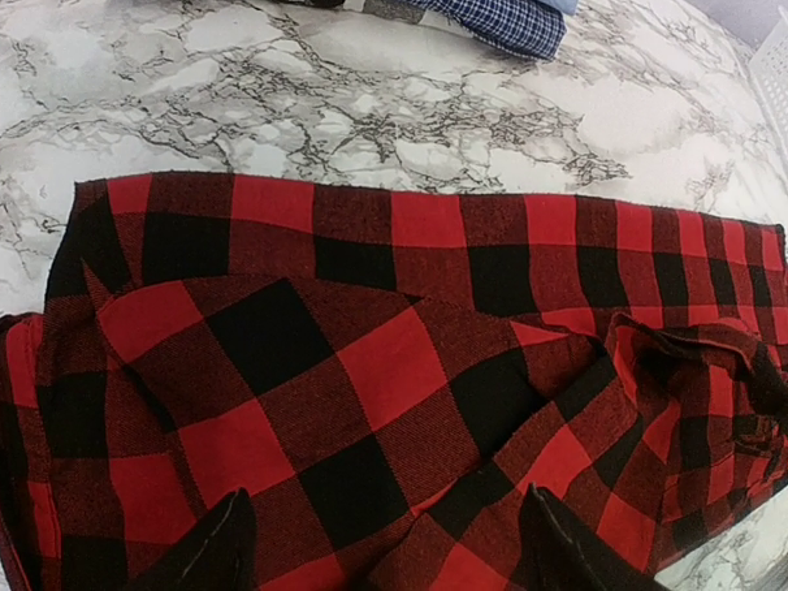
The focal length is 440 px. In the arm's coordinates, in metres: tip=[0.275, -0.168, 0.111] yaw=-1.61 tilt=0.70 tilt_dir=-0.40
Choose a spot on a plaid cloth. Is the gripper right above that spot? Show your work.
Plaid cloth: at (399, 366)
Spot straight below the gripper: (332, 458)
Error right in the image ≈ 0.030 m
Error up in the image ≈ 0.038 m
Image right, in the arm's axes = (cos(yaw), sin(yaw)) = (cos(-1.61), sin(-1.61)) = (-0.039, -0.999)
Image up, in the arm's axes = (-sin(yaw), cos(yaw)) = (0.999, -0.039)
Move = error right × image right + error up × image up = 0.030 × (-0.039, -0.999) + 0.038 × (0.999, -0.039) = (0.037, -0.031) m
New position = tip + move = (0.275, -0.168) + (0.037, -0.031) = (0.312, -0.199) m
Length of the move = √(0.037² + (-0.031)²) = 0.048 m
Lined up (within 0.02 m)? 0.048 ≥ 0.02, so no
